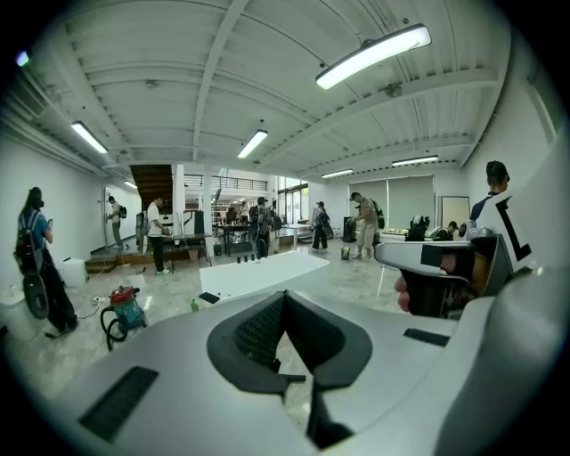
Prompt: How far do you reckon point (x=264, y=143) is from point (x=397, y=221)? Use cm.
Response: 551 centimetres

Prompt: How far do you reckon point (x=321, y=279) is from point (x=222, y=133)? Use cm.
Response: 323 centimetres

Prompt: How far do you reckon point (x=378, y=285) is from point (x=341, y=132)? Use cm.
Response: 307 centimetres

Prompt: So how much further back is point (x=222, y=133) than point (x=378, y=285), then? Use cm.
Response: 39 centimetres

Prompt: What distance separates point (x=341, y=132) from the camera? Use cm.
Response: 238 centimetres

Prompt: Please report how much more distance separates the camera from point (x=245, y=129) than from point (x=321, y=279). Use cm.
Response: 69 centimetres

Prompt: What's the distance from my viewpoint to point (x=397, y=221)? Use cm.
Response: 443 centimetres

